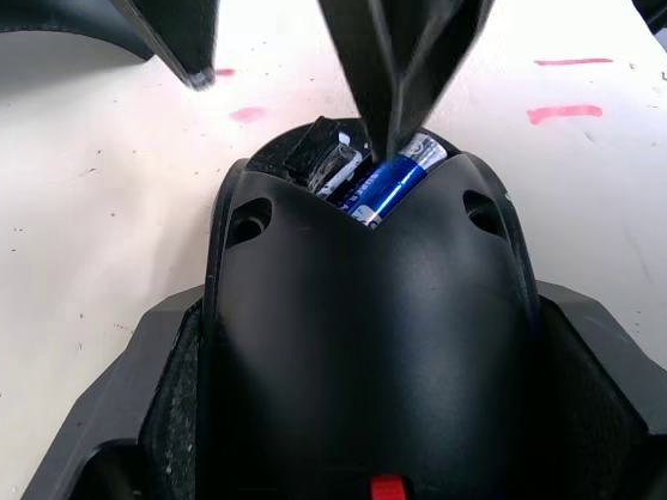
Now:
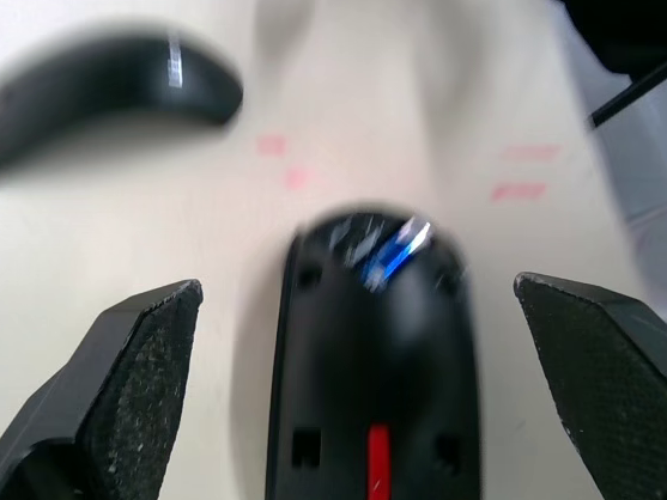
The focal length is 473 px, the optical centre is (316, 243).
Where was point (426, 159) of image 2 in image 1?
hidden
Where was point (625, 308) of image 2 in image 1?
on the gripper
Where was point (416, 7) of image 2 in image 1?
out of view
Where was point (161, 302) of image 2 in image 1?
on the gripper
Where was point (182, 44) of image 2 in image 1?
out of view
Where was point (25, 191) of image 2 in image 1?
out of view
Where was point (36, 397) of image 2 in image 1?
on the gripper
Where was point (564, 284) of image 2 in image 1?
on the gripper
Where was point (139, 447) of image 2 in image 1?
on the gripper
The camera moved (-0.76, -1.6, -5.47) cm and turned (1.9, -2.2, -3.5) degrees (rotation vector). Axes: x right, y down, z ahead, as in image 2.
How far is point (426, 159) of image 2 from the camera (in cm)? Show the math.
Match in image 1: hidden, so can't triangulate
Estimated depth ≈ 19.8 cm
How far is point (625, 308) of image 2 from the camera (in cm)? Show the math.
Match in image 1: it moves with the camera, so can't triangulate
Estimated depth ≈ 7.2 cm
